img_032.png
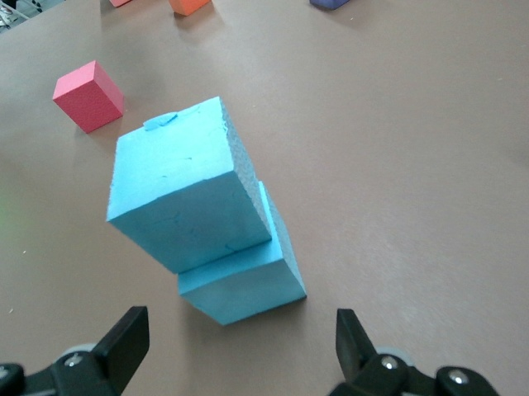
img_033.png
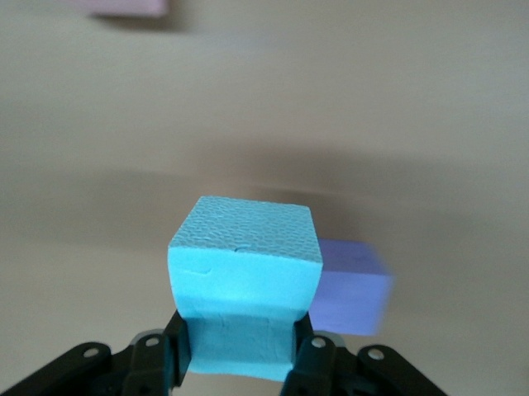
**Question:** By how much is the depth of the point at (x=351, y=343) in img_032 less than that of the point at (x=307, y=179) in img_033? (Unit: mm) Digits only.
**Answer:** 165

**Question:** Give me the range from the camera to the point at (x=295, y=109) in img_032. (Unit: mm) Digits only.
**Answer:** 336

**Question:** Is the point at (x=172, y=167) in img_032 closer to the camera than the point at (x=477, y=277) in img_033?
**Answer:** Yes.

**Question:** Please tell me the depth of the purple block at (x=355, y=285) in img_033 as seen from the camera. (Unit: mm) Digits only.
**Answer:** 253

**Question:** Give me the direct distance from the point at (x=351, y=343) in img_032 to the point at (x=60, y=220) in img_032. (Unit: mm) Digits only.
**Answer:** 349

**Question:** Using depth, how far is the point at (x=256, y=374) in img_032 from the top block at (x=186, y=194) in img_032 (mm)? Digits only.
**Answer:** 130

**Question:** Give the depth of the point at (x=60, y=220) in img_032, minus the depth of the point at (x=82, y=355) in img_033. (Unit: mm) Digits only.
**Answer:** 246

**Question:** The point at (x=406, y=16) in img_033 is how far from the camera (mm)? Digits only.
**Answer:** 246

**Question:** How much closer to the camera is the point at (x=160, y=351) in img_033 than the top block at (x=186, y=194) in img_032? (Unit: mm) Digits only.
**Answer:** 25

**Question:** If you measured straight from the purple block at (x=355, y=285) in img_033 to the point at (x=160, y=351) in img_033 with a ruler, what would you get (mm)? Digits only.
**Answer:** 179

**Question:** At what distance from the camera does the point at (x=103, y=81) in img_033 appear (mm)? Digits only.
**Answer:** 258

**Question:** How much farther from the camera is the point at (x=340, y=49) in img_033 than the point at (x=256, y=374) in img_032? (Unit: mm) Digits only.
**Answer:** 55

